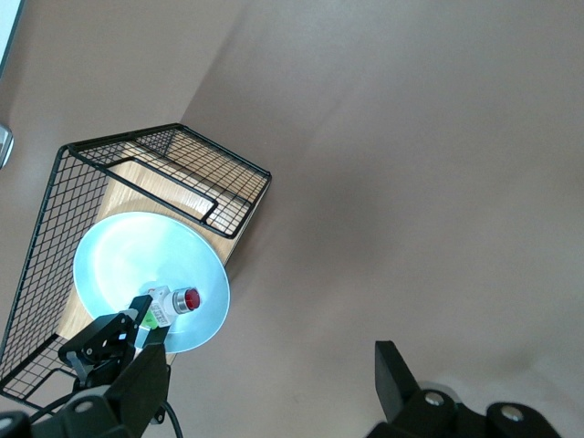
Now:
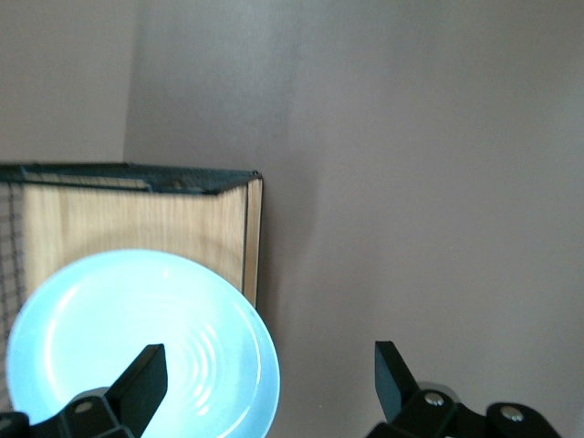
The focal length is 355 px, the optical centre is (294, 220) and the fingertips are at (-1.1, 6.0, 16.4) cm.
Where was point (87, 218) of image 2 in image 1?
[152, 184]
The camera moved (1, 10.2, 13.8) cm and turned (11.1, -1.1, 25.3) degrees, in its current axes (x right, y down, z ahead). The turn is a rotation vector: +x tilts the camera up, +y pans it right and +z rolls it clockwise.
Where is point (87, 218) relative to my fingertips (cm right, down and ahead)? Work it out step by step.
Same point in image 1: (152, 184)
Lens distortion: small
Corrected for the turn = (152, 184) rotated by (-11.1, 1.1, -25.3) degrees = (171, 314)
Disparity in y = 314 - 218 = 96 px
Pixels from centre = 314 - 220 = 94 px
Depth = (focal length · move down - pixels from centre · move ahead) / disparity = (355 · 10.2 - 94 · 13.8) / 96 = (3621 - 1297.2) / 96 = 2323.8 / 96 = 24.2 cm
Right of the camera ≈ -14.3 cm
Down from the camera ≈ -0.1 cm
Offset = (right, down, depth) - fingertips = (-14.3, -0.1, 24.2) - (-1.1, 6.0, 16.4) = (-13.2, -6.1, 7.8) cm
If I closed now, would that point be between the fingertips? no
